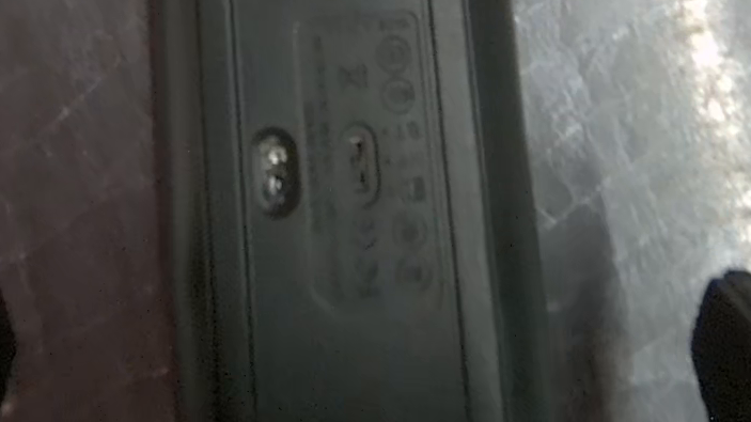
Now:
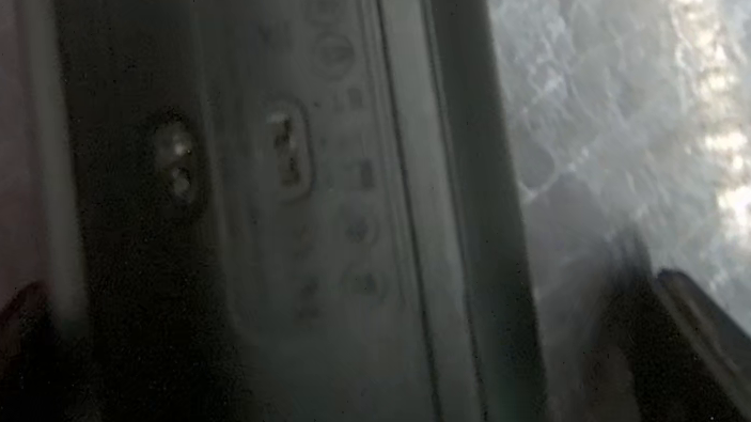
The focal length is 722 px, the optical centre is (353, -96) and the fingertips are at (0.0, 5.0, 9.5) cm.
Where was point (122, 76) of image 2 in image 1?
[240, 100]
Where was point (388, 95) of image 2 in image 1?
[439, 128]
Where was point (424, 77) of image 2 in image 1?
[467, 116]
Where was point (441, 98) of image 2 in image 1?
[479, 134]
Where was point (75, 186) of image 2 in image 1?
[199, 183]
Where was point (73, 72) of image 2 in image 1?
[206, 94]
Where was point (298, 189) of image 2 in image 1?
[367, 196]
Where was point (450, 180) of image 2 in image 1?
[483, 197]
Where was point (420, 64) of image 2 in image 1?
[464, 106]
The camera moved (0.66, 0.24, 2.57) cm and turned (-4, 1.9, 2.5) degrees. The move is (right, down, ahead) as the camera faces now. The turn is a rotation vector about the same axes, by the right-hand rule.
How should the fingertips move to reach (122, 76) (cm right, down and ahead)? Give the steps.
In image 1: (240, 100)
Lens distortion: small
Without the rotation = (240, 100) rotated by (4, -1.9, -2.5) degrees = (225, 53)
Parallax in x = 225 - 122 = 103 px
Pixels from centre = 225 - 353 = -128 px
Depth = (focal length * move right - pixels from centre * move ahead) / parallax = (722 * 0.66 - (-128) * 2.57) / 103 = (476.52 - (-328.96)) / 103 = 805.48 / 103 = 7.8 cm
Right of the camera: about -2.5 cm
Down from the camera: about 1.7 cm
Offset = (right, down, depth) - fingertips = (-2.5, 1.7, 7.8) - (0.0, 5.0, 9.5) = (-2.5, -3.3, -1.7) cm
Between the fingers? no
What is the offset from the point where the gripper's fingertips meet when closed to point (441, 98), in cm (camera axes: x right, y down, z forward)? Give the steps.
In image 1: (479, 134)
Lens distortion: small, but non-square pixels can throw off triangulation
Depth: about 7.6 cm
Right of the camera = (x - centre x) * depth / focal length = (441 - 353) * 7.6 / 722 = 0.9 cm
Down from the camera = (y - centre y) * depth / focal length = (98 - (-96)) * 7.6 / 722 = 2.0 cm
Offset = (right, down, depth) - fingertips = (0.9, 2.0, 7.6) - (0.0, 5.0, 9.5) = (0.9, -3.0, -1.9) cm
Between the fingers? no
